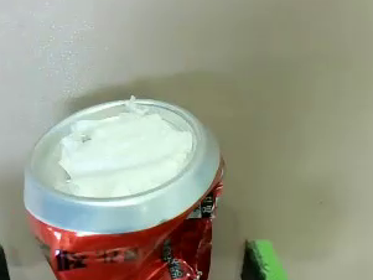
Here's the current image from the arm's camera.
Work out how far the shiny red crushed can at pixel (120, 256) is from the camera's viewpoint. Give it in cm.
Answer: The depth is 10.7 cm.
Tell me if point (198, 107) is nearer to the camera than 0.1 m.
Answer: nope
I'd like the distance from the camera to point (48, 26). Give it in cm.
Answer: Around 12.3 cm.
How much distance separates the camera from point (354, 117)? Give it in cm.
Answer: Depth: 14.1 cm.
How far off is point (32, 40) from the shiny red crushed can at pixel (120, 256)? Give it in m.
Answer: Close to 0.067 m.
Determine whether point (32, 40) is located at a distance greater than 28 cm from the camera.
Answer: nope
